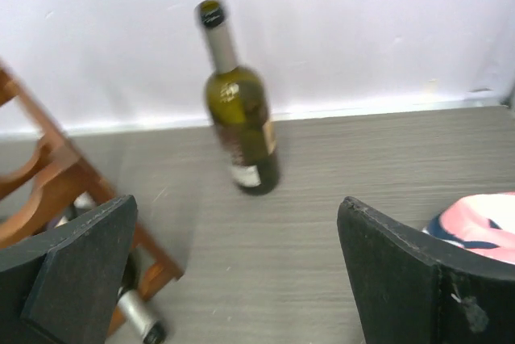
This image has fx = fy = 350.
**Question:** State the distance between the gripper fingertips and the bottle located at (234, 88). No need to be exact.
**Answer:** about 0.25 metres

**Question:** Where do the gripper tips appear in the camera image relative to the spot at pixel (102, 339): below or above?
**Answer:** above

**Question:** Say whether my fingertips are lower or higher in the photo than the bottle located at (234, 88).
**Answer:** lower

